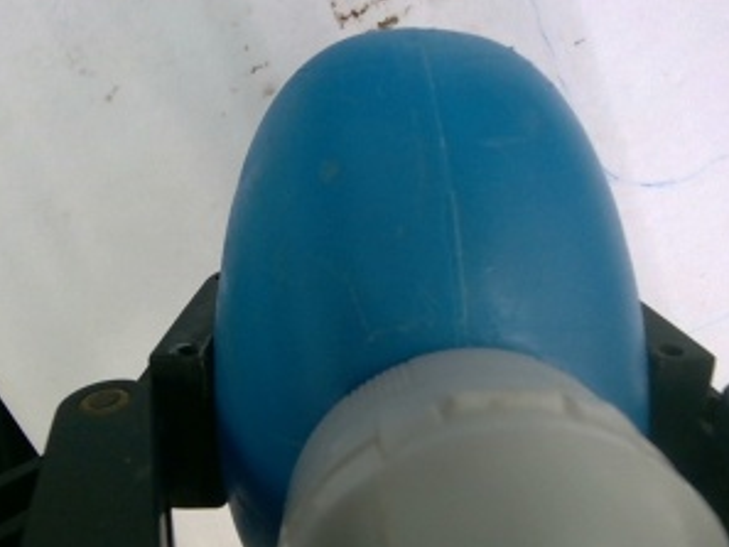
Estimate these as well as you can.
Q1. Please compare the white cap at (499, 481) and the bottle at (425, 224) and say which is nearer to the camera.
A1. The white cap.

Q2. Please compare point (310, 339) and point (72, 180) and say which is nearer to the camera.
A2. Point (310, 339).

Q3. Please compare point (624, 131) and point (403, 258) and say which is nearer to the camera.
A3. Point (403, 258).

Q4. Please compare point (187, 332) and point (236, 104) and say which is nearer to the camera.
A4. Point (187, 332).

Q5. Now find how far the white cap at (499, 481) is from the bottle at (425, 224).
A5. 3 centimetres.

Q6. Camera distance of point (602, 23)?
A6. 23 centimetres.

